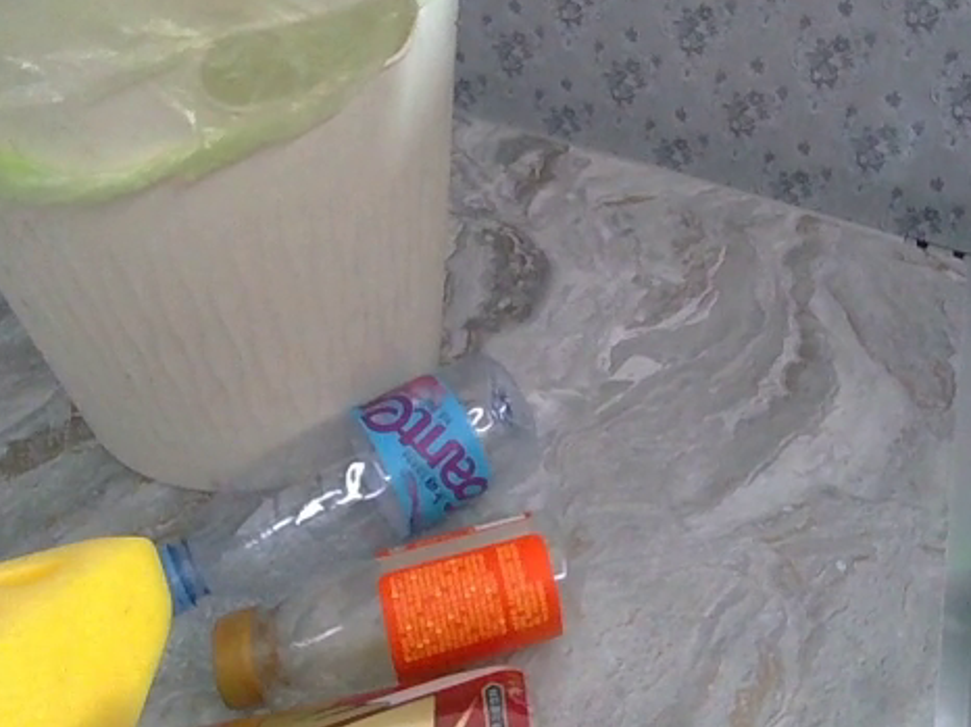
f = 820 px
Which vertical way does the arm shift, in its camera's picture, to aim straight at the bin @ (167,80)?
Up
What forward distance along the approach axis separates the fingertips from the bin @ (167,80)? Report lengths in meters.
0.195 meters
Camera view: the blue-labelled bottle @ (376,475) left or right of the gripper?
Left
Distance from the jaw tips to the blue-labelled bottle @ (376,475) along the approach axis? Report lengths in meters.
0.242 meters
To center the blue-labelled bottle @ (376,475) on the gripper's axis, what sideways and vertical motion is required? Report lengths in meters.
Left: 0.092 meters, down: 0.182 meters
